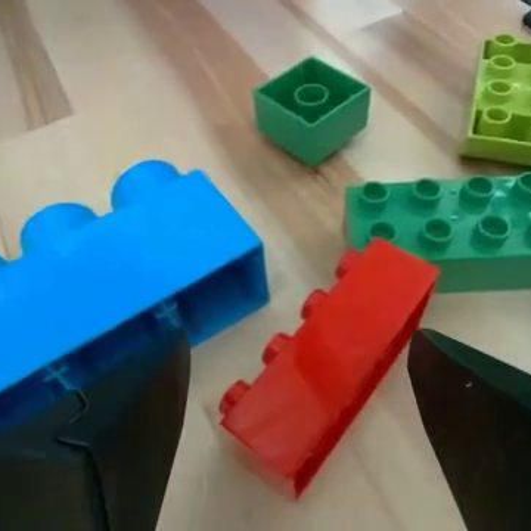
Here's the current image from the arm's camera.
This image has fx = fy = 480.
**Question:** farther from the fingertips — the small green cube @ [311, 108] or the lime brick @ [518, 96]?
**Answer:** The lime brick.

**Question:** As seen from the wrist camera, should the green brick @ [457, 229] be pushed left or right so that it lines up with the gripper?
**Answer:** Left.

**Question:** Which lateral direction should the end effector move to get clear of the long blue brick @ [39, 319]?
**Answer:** Right.

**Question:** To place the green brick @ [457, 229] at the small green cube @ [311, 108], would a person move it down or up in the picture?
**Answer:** Up.

